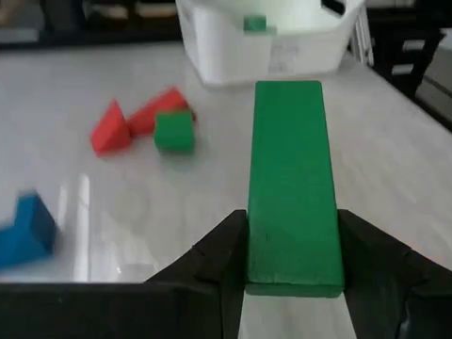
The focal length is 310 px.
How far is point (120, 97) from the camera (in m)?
0.312
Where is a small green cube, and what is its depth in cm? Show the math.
Position in the image: (173, 131)
Edge pixels: (154, 131), (193, 131)
Span in the image = 193 − 154 = 39 px
Actual span ≈ 3.1 cm
Distance = focal length × actual span / span in the image = 310 × 3.1 / 39 = 24.6 cm
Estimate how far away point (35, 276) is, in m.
0.172
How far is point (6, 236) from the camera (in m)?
0.171
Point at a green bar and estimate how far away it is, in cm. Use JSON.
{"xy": [295, 262], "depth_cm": 8.7}
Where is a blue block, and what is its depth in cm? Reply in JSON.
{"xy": [17, 244], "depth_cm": 16.5}
